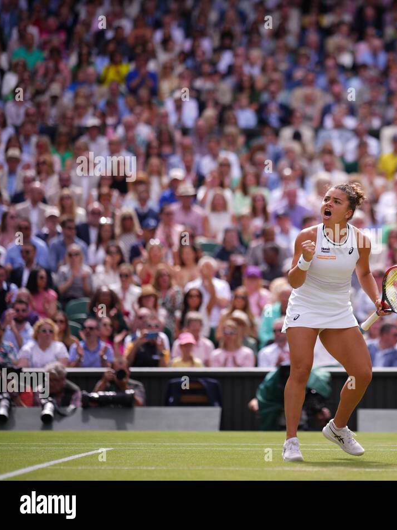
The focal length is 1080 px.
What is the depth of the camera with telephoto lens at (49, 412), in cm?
1153.9
